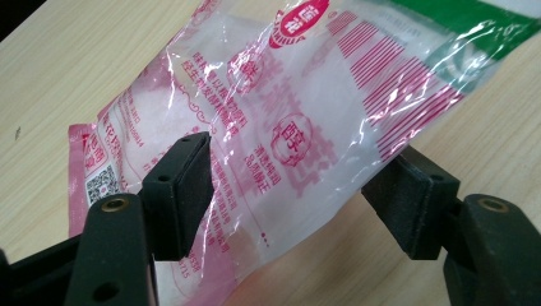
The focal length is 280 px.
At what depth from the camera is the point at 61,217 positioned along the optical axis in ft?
0.635

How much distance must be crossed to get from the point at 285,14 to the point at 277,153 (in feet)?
0.210

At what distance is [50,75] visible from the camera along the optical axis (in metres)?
0.284

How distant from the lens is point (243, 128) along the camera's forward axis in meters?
0.119

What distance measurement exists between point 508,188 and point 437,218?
0.225ft

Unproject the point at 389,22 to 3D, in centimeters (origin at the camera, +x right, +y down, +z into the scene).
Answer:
(4.0, -4.4, 9.3)

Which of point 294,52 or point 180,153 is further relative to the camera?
point 294,52

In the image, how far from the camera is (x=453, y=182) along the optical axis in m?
0.066

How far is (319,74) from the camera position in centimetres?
10.1

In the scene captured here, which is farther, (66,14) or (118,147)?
(66,14)

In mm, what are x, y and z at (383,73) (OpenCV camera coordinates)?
(35, -25, 86)

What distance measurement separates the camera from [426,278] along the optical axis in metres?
0.109

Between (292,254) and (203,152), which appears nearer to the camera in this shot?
(203,152)

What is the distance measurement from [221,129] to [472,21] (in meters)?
0.096

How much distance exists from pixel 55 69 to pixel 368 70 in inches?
12.92

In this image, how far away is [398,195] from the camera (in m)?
0.079

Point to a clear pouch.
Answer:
(287,120)

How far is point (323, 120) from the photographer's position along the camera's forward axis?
3.73 inches
